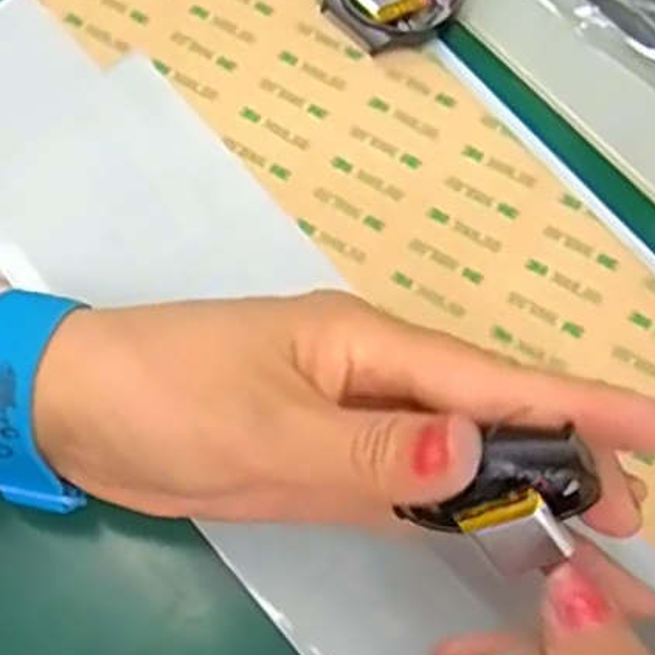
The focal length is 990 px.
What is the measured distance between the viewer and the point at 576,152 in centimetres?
37.1

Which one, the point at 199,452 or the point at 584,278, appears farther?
the point at 584,278

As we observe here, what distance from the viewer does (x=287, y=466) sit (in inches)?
8.44

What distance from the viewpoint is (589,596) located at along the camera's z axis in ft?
0.75

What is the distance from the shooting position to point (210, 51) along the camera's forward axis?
343 mm

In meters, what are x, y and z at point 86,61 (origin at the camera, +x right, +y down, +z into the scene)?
(-0.083, -0.092, 0.338)

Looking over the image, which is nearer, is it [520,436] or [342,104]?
[520,436]

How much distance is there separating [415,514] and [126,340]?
0.272 feet

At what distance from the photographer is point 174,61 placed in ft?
1.12

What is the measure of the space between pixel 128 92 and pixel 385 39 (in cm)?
8.9

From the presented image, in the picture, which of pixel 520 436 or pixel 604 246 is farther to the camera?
pixel 604 246

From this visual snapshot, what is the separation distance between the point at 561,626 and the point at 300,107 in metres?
0.19

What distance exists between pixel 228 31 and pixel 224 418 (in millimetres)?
182

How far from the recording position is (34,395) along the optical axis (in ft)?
0.74

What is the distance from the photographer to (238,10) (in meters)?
0.35

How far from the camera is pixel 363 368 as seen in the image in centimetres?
22.4

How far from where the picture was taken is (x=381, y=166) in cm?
33.5

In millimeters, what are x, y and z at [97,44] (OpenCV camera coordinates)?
(-80, -98, 340)

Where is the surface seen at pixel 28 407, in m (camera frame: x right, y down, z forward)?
(-0.070, 0.019, 0.228)

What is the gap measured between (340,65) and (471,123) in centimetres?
4.9

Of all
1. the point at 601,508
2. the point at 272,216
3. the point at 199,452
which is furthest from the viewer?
the point at 272,216

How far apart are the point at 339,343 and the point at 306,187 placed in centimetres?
11.7

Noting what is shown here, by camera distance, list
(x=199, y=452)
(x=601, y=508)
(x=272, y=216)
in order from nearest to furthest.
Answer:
(x=199, y=452), (x=601, y=508), (x=272, y=216)
